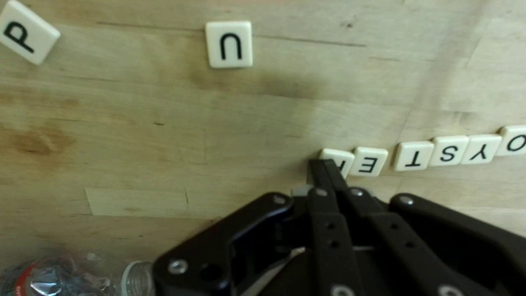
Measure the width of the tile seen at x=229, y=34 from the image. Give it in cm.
about 1.9 cm

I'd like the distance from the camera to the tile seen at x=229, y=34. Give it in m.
about 0.126 m

